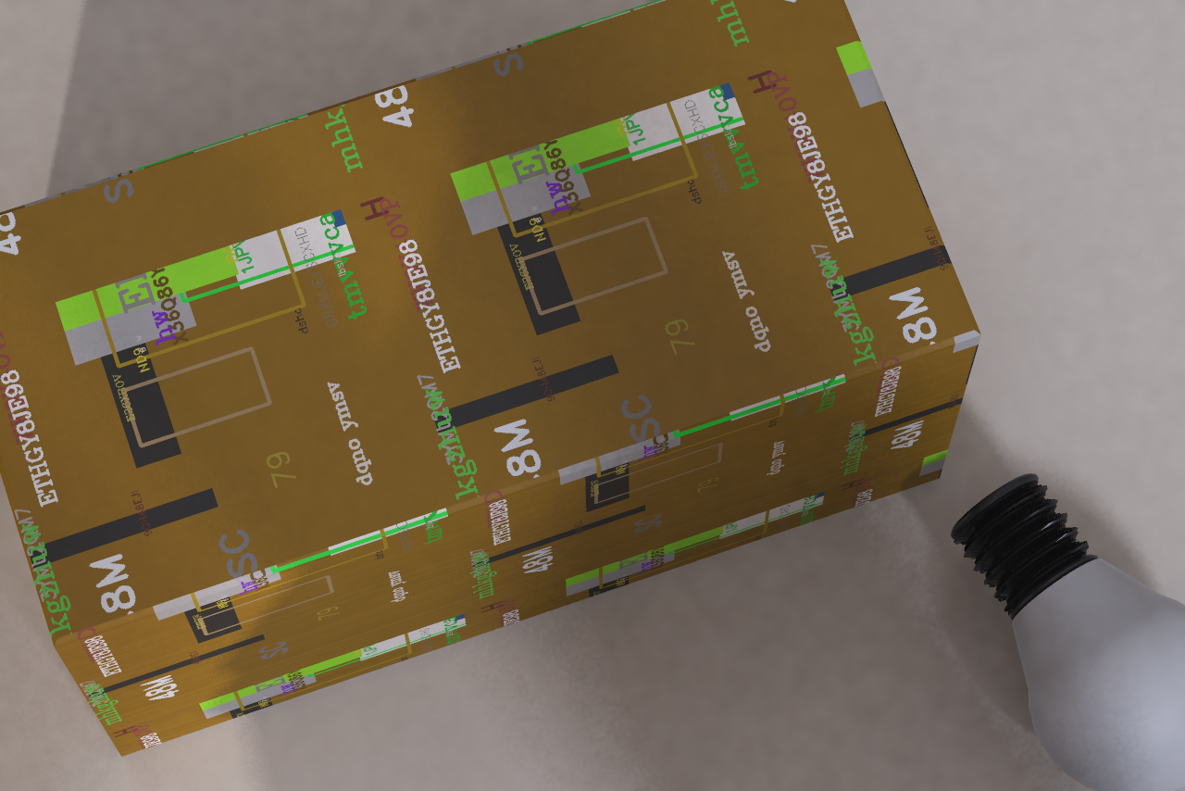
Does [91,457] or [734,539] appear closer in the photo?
[91,457]

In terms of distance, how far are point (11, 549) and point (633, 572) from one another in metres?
0.099

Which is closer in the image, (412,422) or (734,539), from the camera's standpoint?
(412,422)

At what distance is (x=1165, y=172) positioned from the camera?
22.56 inches

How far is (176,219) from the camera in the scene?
0.497 metres

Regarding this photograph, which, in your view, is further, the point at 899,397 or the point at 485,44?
the point at 485,44

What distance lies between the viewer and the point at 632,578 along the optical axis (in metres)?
0.548

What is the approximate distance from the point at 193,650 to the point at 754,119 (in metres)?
0.111

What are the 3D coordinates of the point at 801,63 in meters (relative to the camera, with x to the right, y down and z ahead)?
(0.030, -0.048, 0.504)

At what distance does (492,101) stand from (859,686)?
113mm

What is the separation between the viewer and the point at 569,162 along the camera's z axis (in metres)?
0.499

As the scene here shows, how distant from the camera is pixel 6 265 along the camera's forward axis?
0.495 metres

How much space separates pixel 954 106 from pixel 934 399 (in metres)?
0.081

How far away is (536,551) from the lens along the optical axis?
0.516 m

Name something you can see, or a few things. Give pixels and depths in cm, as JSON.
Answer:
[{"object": "box", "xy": [467, 354], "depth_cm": 49.0}]

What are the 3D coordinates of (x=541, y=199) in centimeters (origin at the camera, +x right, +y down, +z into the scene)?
(-0.7, -2.8, 49.7)

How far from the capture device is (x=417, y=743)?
1.783ft

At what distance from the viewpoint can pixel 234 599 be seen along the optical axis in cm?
48.6
